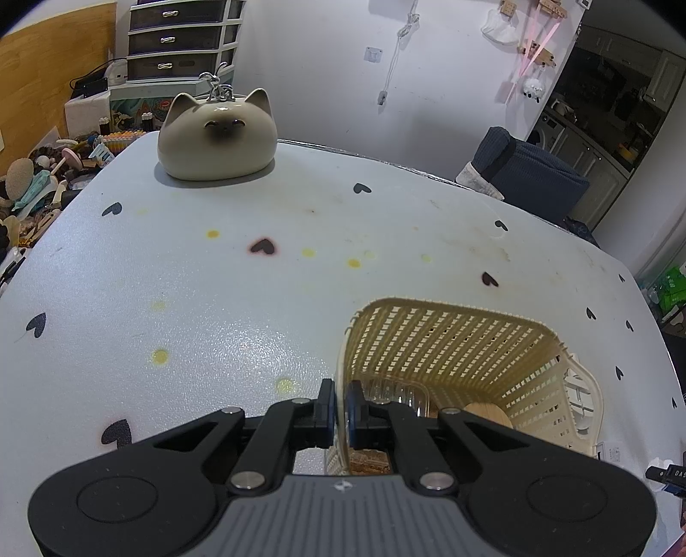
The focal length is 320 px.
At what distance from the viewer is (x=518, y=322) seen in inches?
8.41

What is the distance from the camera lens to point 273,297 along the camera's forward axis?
298 mm

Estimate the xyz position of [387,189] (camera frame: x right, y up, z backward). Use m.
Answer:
(0.071, 0.192, -0.466)

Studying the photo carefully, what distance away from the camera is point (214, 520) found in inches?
1.87

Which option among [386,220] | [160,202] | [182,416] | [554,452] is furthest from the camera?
[386,220]

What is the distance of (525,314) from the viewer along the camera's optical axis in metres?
0.374

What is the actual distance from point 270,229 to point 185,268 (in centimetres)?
11.0

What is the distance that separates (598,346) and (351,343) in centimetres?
44.3

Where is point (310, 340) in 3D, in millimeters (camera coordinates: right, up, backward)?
(-27, -24, -280)

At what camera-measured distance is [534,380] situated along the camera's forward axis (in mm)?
233

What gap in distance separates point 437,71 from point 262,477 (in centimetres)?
121.6

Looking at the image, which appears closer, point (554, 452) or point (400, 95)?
point (554, 452)

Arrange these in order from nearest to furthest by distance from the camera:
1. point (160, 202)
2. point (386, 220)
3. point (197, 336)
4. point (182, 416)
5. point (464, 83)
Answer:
point (182, 416), point (197, 336), point (160, 202), point (386, 220), point (464, 83)

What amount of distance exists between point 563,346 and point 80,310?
43.2 cm

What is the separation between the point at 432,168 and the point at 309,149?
2.696 ft

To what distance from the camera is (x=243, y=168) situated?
0.390m

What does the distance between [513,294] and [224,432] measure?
41.5cm

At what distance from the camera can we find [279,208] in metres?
0.380

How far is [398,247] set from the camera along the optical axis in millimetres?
386

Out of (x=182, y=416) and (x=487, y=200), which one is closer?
(x=182, y=416)

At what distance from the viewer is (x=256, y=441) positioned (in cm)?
7.7

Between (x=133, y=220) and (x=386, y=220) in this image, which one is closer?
(x=133, y=220)

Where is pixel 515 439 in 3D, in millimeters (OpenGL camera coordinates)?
(45, -32, -69)
